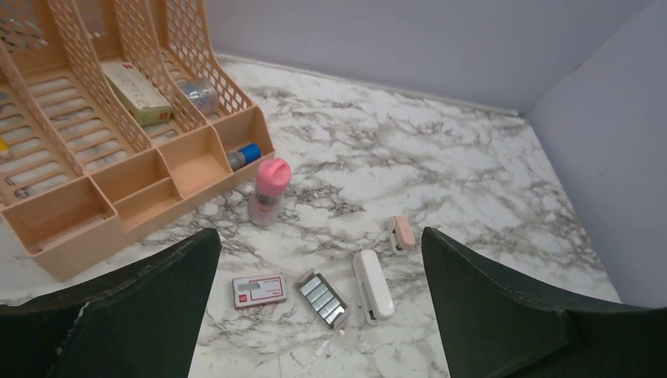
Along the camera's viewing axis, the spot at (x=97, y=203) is 16.7 in out.
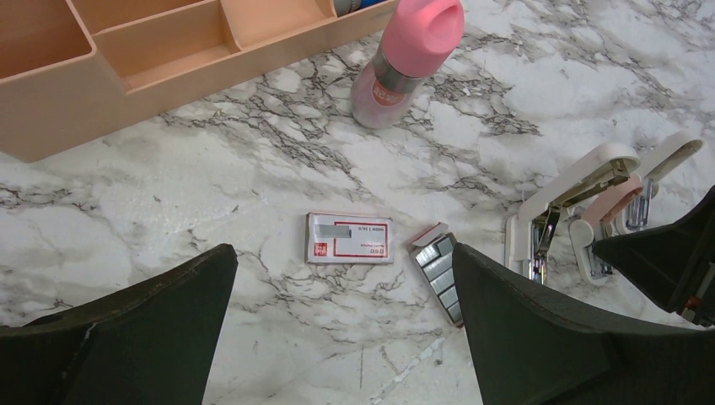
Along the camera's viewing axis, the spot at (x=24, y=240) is 9.5 in out.
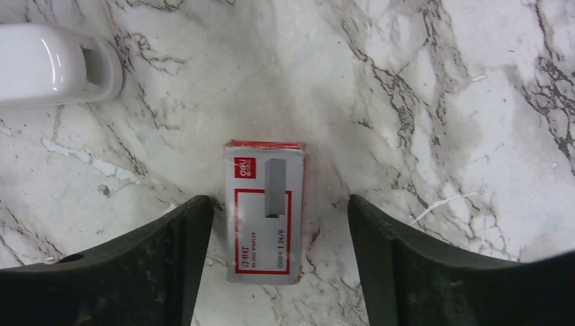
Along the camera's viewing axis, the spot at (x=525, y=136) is 5.6 in out.
